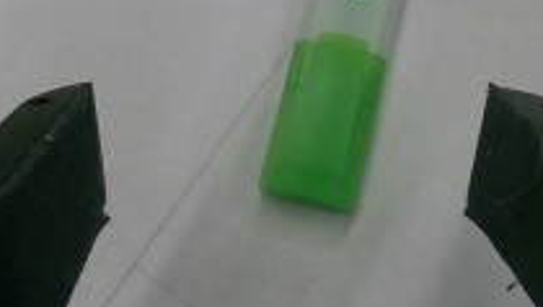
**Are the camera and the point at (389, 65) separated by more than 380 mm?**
No.

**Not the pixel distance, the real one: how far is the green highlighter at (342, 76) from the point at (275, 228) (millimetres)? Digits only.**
42

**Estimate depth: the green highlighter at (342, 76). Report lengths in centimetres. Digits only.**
14.4

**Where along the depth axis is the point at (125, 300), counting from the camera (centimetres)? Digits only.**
13.8

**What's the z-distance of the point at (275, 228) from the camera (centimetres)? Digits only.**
14.3

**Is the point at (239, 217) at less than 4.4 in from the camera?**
No.

